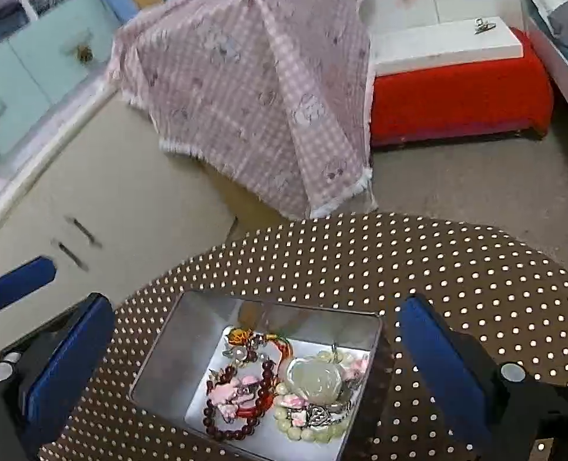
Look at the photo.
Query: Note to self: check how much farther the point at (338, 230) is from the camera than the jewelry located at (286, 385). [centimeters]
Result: 8.3
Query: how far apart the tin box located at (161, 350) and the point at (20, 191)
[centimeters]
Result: 66.1
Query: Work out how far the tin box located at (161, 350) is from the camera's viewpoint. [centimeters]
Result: 23.5
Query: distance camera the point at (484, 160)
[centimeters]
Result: 119.1
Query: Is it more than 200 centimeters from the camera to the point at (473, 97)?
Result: nope
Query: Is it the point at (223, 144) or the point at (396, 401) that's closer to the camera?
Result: point at (396, 401)
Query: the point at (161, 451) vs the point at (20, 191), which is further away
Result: point at (20, 191)
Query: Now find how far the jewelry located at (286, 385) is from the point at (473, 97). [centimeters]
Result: 120.6
